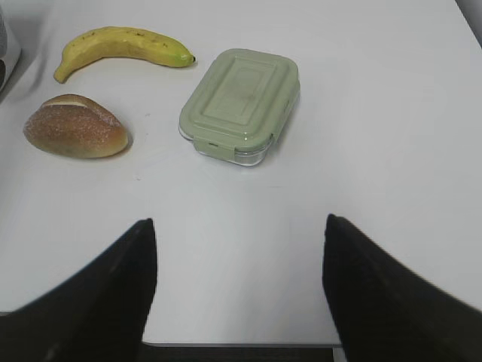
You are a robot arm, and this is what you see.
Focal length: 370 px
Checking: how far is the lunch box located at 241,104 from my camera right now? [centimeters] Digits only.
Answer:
38.5
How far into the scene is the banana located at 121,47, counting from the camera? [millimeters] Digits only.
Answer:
516
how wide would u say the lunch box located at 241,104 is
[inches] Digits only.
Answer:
4.2
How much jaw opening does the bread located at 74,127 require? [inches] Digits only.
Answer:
2.8
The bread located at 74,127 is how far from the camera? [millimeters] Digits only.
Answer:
391
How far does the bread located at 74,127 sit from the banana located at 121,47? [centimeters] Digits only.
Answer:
17.7
